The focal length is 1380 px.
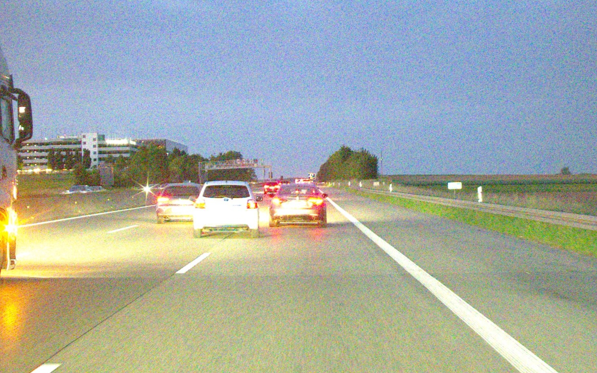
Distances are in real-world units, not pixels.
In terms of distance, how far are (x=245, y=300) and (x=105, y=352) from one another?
5244 millimetres

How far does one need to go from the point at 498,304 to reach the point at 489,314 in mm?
1440

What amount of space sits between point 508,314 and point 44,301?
560cm

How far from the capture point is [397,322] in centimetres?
1466

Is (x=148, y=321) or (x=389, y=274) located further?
(x=389, y=274)

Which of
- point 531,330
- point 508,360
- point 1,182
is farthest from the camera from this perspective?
point 1,182

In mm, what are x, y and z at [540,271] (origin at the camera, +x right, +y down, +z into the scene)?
(3987, 1402, 22698)

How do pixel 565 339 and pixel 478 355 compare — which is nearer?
pixel 478 355

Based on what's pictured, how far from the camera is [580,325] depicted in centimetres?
1435

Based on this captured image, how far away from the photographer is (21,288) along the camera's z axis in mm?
18844

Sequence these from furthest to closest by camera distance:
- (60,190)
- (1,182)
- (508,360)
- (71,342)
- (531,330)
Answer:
1. (60,190)
2. (1,182)
3. (531,330)
4. (71,342)
5. (508,360)

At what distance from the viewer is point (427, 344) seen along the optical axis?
12.7 m

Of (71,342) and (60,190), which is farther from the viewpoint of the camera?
(60,190)

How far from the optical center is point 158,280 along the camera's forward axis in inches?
791

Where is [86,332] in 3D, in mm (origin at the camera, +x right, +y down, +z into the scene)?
(-2083, 1416, 13582)

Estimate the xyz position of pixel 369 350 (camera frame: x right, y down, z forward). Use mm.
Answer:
(633, 1450, 12287)

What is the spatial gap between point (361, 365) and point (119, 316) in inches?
175

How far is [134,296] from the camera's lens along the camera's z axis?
1751cm

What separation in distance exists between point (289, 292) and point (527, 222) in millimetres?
21159

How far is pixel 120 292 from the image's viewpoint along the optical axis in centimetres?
1823

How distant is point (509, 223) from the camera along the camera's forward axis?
137ft

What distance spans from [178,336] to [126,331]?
2.18 feet

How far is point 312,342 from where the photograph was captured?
12870 millimetres
